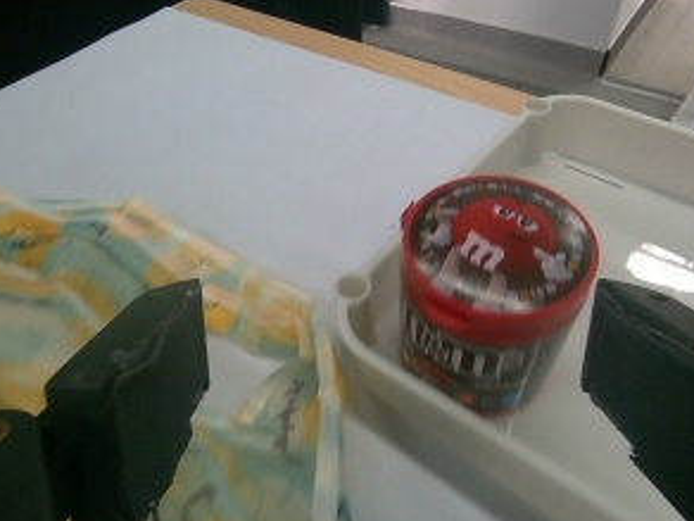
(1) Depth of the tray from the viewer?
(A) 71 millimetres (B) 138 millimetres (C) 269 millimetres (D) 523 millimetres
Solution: (C) 269 millimetres
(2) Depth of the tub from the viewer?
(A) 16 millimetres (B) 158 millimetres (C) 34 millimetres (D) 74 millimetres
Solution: (B) 158 millimetres
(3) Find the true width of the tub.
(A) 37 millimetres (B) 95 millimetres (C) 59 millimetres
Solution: (C) 59 millimetres
